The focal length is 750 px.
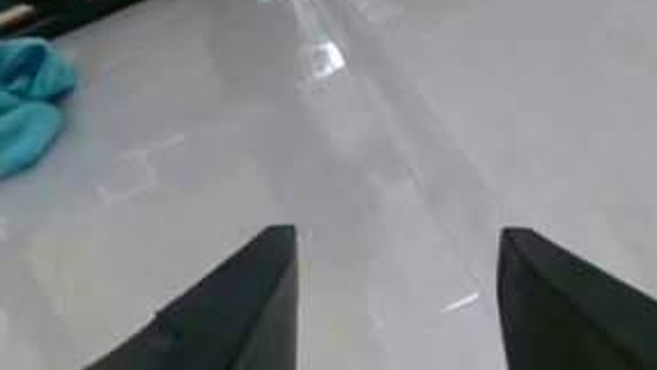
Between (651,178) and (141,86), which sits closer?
(651,178)

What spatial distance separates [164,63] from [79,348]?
288 mm

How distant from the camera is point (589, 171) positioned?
13.00 inches

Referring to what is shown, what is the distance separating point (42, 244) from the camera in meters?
0.44

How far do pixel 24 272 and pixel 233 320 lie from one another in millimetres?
389

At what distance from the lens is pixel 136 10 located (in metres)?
0.71

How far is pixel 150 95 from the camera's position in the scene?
552mm

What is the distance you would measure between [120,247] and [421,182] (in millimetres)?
169

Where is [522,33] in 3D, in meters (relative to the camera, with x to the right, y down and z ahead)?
(0.116, -0.091, 0.437)

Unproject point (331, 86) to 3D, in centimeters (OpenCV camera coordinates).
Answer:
(0.2, -6.3, 46.8)

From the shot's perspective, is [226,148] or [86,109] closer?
[226,148]

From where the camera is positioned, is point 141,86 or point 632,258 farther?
point 141,86

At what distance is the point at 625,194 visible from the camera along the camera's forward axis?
0.31m

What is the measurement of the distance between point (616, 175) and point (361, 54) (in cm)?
21.0

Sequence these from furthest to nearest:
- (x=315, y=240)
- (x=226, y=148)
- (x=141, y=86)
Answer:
1. (x=141, y=86)
2. (x=226, y=148)
3. (x=315, y=240)

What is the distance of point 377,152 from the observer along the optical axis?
39.7cm

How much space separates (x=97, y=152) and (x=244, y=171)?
13.7 cm

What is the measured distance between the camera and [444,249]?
325 mm

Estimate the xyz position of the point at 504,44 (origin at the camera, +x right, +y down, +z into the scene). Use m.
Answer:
(0.104, -0.083, 0.435)

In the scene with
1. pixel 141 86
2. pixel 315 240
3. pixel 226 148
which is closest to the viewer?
pixel 315 240

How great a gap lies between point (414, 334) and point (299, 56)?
0.881 ft

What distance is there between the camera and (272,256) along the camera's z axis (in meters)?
0.09

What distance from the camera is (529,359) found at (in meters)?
0.09
